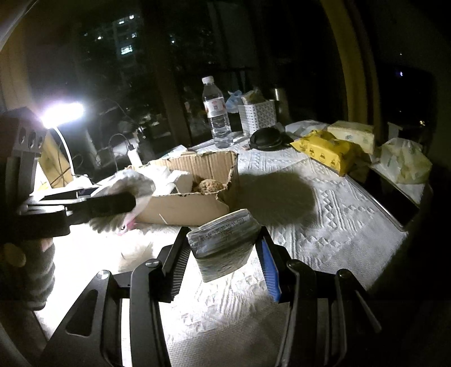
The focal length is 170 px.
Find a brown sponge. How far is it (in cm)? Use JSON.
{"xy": [207, 185], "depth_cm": 28.7}
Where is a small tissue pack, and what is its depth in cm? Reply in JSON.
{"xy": [225, 243], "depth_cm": 10.2}
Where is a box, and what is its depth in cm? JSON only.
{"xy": [192, 209], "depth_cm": 23.7}
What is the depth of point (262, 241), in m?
0.103
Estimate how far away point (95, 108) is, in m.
0.445
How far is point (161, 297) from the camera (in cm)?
6.3
